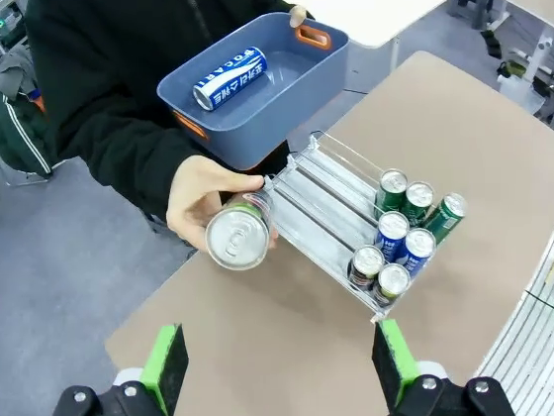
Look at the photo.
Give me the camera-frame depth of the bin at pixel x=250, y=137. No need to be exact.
46cm or so.

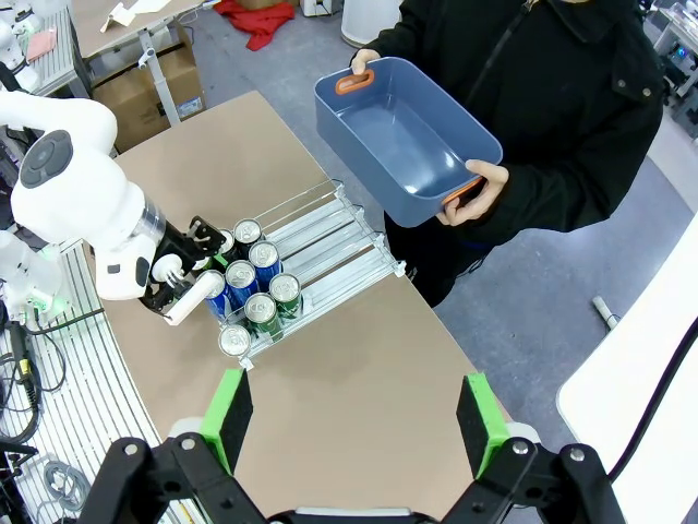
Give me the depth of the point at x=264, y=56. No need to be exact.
233cm or so.

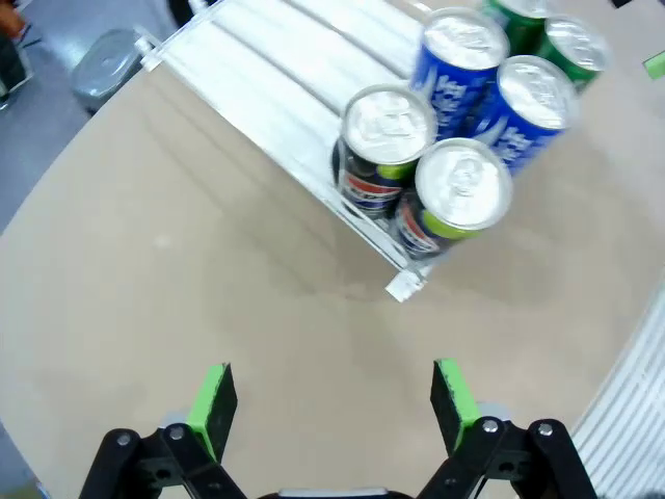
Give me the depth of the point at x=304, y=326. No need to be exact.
30cm or so.

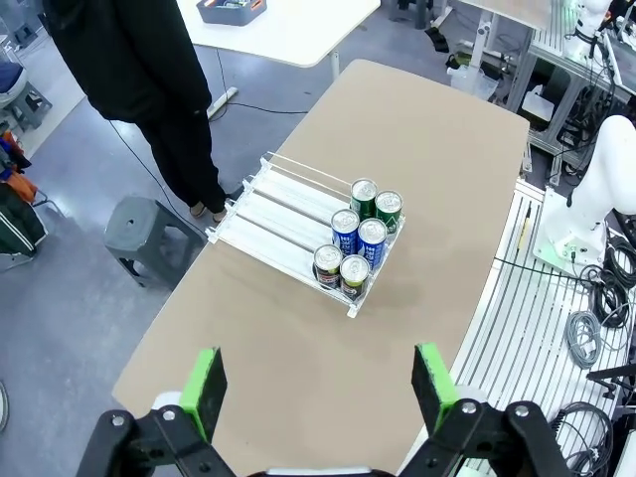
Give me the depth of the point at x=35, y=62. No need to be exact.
317cm or so.

